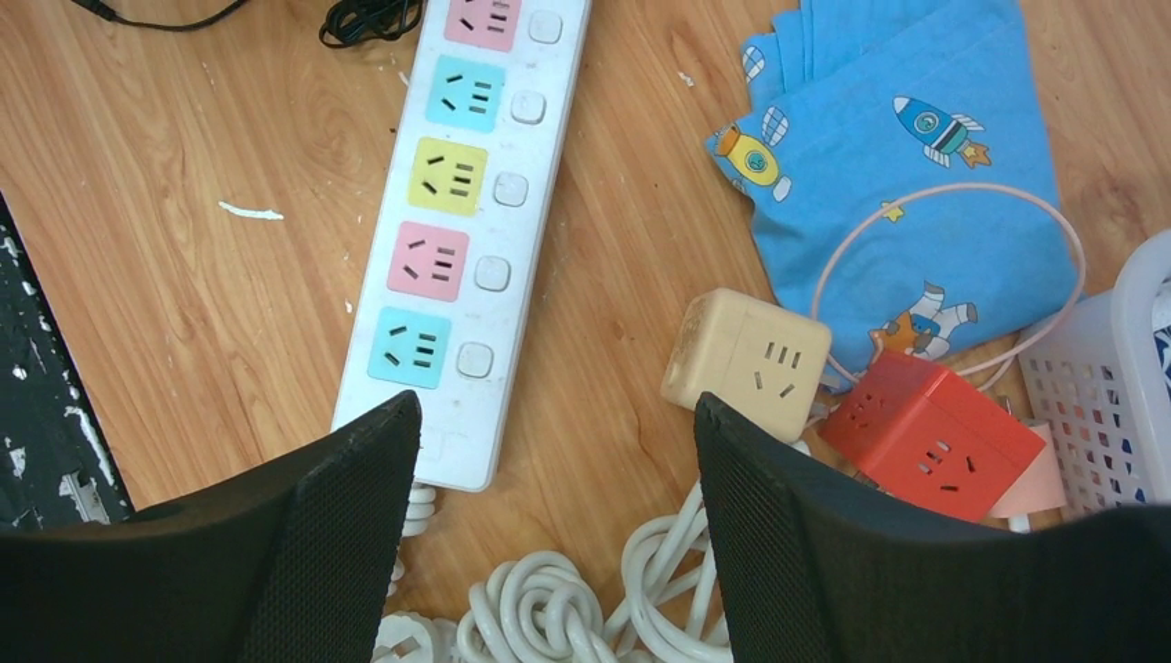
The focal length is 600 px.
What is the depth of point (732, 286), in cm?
32.0
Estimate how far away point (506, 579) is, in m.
0.27
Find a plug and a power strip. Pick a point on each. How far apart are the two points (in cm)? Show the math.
Plug: pixel (920, 431), depth ~ 25.7 cm
Power strip: pixel (445, 297), depth ~ 28.2 cm
Offset in the image plane ~ 22.0 cm
Depth offset = 28.2 - 25.7 = 2.5 cm
Total distance = sqrt(offset in the image plane**2 + depth offset**2) = sqrt(22.0**2 + 2.5**2) = 22.1 cm
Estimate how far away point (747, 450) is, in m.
0.10
